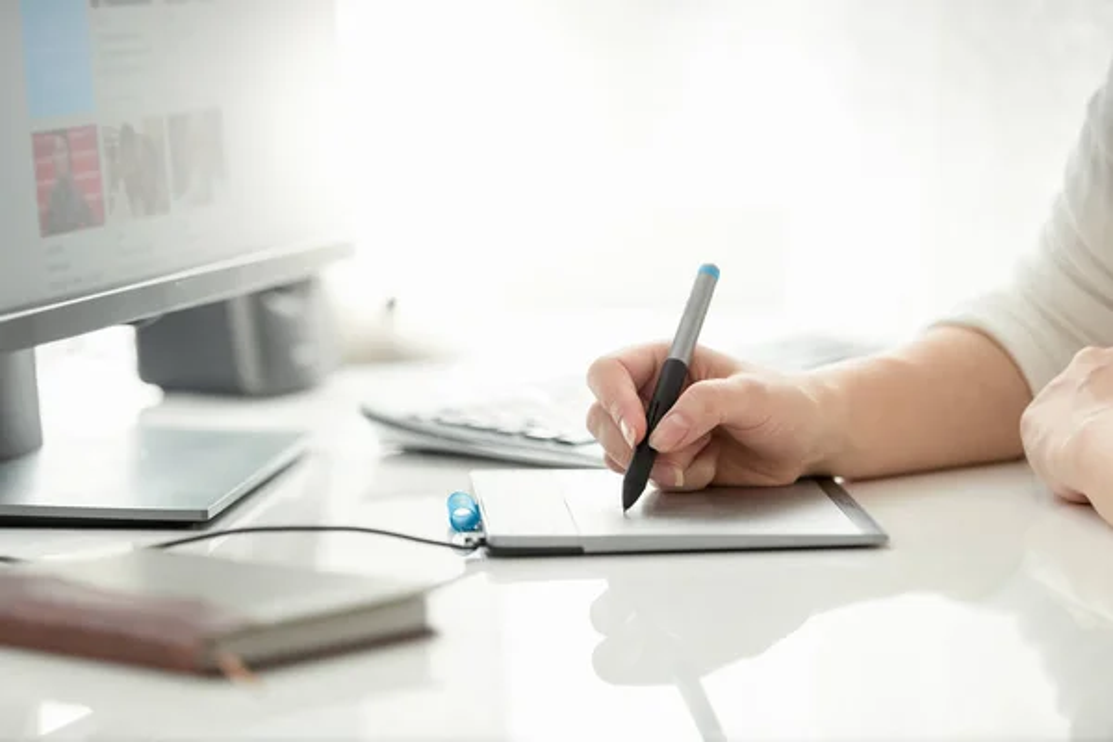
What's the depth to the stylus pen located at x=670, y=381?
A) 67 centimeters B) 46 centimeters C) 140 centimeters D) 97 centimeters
C
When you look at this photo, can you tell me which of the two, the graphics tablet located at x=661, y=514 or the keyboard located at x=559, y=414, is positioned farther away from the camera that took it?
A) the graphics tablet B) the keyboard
B
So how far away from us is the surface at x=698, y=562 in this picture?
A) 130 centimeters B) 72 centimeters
A
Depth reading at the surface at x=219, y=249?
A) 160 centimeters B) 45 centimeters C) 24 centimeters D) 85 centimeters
A
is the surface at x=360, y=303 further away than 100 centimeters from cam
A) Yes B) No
A
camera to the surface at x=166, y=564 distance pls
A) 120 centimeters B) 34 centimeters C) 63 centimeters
A
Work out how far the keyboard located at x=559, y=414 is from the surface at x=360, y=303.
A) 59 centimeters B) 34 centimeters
B
